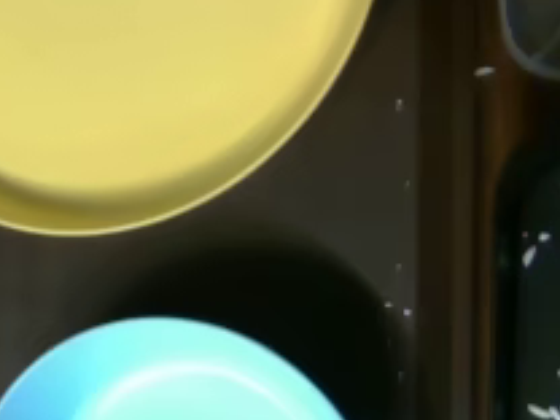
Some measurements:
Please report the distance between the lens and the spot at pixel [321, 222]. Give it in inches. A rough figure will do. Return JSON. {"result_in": 11}
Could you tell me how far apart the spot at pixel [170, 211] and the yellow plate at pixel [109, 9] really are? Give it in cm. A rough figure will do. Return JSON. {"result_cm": 8}
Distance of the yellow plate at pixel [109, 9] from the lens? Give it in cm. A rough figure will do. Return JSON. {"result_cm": 30}
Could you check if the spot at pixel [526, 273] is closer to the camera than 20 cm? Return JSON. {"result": false}
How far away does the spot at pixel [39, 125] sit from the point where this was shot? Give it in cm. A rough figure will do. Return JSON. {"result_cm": 30}
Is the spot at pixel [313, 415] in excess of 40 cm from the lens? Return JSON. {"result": false}
